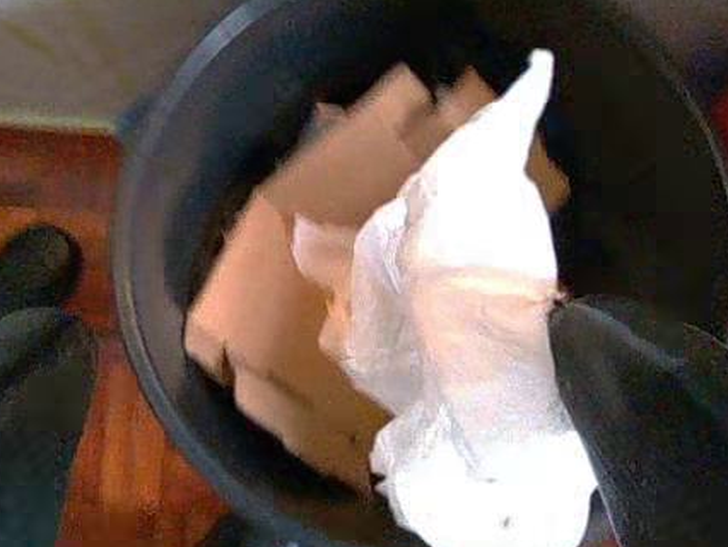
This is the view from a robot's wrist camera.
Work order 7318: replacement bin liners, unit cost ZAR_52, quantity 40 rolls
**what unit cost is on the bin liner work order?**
ZAR_52 per roll

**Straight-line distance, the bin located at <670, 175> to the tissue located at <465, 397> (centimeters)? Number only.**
29.3

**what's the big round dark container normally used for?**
holding trash or recycling

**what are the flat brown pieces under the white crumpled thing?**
They look like pieces of cardboard.

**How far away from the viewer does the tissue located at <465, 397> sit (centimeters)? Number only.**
11.0

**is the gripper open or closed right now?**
It looks closed, pinching the edge of the white crumpled item.

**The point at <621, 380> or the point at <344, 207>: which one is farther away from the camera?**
point at <344, 207>

